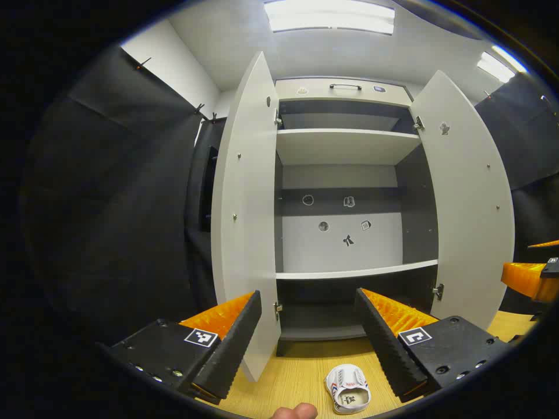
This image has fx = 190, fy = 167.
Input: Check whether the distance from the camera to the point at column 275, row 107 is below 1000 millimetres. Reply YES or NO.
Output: YES
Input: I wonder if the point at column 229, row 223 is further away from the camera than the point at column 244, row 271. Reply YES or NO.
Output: NO
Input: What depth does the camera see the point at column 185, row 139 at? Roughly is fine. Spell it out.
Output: nine hundred thirty-eight millimetres
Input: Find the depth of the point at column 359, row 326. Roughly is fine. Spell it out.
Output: four hundred one millimetres
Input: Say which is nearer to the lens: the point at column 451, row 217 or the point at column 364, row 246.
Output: the point at column 451, row 217
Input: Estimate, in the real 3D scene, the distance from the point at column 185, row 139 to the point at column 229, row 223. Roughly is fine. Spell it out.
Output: nine hundred ninety-seven millimetres
